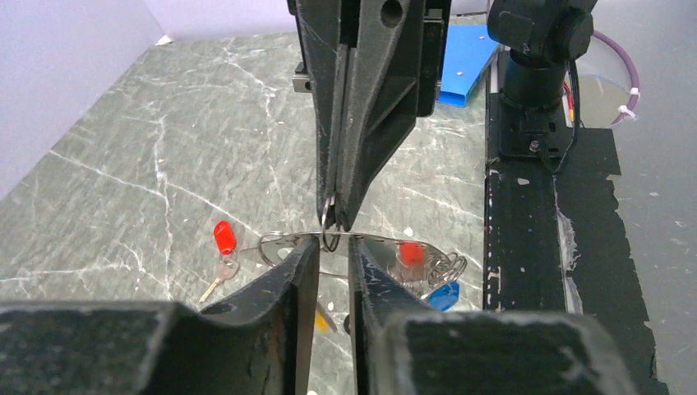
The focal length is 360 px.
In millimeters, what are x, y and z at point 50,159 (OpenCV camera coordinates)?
(-501, -68, 591)

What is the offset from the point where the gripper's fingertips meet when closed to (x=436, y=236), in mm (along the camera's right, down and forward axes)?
(94, 19, 203)

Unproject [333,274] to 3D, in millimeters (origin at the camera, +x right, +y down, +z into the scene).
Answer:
(-14, 73, 348)

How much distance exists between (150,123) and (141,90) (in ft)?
0.418

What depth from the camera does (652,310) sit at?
0.270 metres

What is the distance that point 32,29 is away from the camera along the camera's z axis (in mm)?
578

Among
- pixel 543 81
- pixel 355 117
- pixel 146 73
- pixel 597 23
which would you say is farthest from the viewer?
pixel 146 73

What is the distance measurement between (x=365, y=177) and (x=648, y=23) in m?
0.559

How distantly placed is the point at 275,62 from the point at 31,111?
16.23 inches

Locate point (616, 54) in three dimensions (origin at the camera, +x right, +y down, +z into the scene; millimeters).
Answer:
(343, -185, 448)

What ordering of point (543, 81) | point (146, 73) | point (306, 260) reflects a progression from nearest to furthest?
point (306, 260) → point (543, 81) → point (146, 73)

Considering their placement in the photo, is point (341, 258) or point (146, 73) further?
point (146, 73)

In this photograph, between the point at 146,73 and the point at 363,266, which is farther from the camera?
the point at 146,73

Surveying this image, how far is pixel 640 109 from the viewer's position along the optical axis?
38.8cm

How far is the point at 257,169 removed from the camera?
0.468 metres

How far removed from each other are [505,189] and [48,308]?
38.3cm

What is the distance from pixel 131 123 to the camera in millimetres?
603

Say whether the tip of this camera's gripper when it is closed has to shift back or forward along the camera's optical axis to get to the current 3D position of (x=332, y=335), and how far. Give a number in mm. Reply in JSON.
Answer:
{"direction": "forward", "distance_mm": 167}

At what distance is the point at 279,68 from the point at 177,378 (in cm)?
63.6

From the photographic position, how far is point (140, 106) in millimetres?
633

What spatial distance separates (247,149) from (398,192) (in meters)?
0.228

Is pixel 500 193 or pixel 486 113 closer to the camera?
pixel 500 193

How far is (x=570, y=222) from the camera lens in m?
0.326

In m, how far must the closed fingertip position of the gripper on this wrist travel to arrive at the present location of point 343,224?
0.013

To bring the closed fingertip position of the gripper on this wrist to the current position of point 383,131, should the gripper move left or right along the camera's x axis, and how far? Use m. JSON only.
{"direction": "right", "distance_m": 0.023}

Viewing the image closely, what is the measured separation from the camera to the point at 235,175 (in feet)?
1.539

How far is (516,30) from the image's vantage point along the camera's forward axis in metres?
0.335
